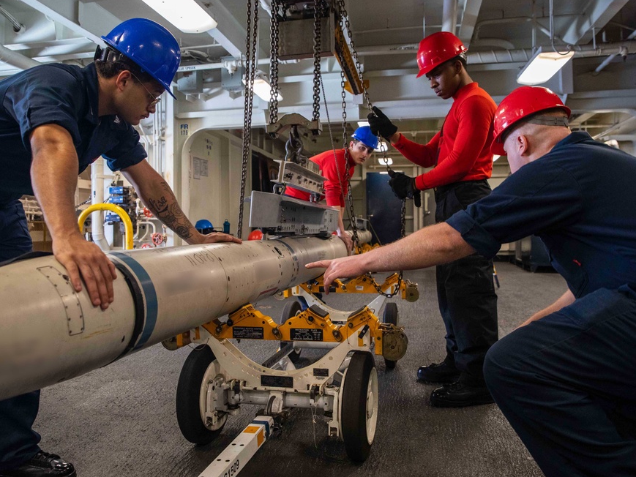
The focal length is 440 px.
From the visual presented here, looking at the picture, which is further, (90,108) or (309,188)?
(309,188)

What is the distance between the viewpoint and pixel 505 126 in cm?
143

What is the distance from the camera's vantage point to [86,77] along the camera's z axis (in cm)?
136

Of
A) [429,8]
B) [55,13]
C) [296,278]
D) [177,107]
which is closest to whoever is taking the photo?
[296,278]

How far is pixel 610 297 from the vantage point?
109cm

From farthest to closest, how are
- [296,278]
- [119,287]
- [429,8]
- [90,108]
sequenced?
[429,8] > [296,278] > [90,108] > [119,287]

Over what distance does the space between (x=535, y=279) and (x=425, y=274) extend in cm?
183

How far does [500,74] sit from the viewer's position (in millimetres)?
6041

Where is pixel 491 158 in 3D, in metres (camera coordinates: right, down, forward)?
(0.94, -0.44, 2.44)

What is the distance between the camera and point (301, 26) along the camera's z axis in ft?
7.57

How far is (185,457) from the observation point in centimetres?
170

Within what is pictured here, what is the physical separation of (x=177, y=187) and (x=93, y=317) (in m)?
5.88

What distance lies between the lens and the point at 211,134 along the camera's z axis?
843 cm

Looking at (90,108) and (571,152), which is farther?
(90,108)

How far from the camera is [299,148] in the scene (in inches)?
81.7

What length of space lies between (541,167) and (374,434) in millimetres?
1237

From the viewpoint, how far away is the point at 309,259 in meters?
2.27

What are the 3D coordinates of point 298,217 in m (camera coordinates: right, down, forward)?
(-0.11, -0.11, 2.37)

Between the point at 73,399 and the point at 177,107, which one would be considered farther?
the point at 177,107

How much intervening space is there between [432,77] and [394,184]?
639 mm

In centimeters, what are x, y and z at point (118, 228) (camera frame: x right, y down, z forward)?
(-292, -15, 641)

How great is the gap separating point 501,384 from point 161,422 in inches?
60.1

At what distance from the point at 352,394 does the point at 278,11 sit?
1.94 metres
